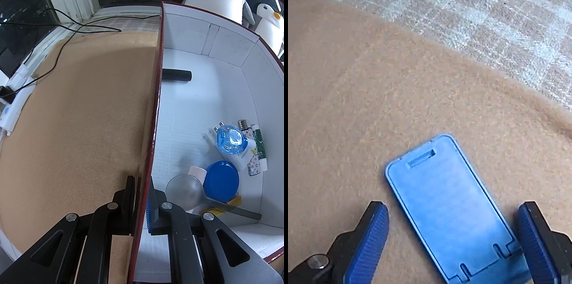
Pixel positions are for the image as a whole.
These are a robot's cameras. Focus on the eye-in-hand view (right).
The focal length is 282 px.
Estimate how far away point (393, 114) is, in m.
0.141
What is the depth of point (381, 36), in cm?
15.8
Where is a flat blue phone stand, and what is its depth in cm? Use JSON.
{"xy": [455, 225], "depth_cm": 11.8}
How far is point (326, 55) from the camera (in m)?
0.155
